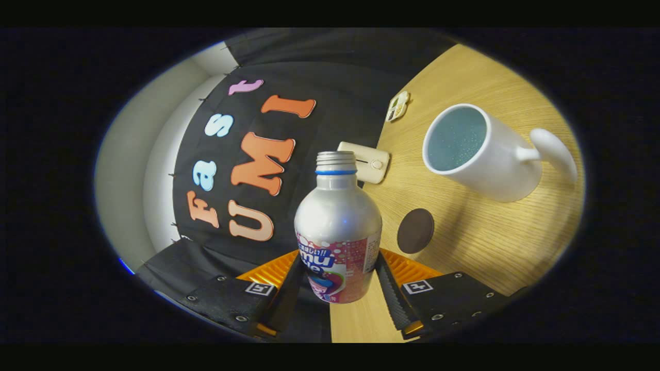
3D dist the point at <423, 223> to the point at <197, 214>: 1199 mm
nearer item, the point at <423, 223> vs the silver metal bottle seen at <337, 216>: The silver metal bottle seen at <337, 216>
z offset the point at <197, 214> from the dark round coaster seen at <415, 230>: 555 mm
lens-to-point at <326, 293> distance: 119 mm
direct distance the dark round coaster seen at <415, 230>–the silver metal bottle seen at <337, 216>: 236 mm
the point at <248, 180> → the point at <252, 196> length: 102 mm
measured depth of the point at <248, 180>: 787 mm
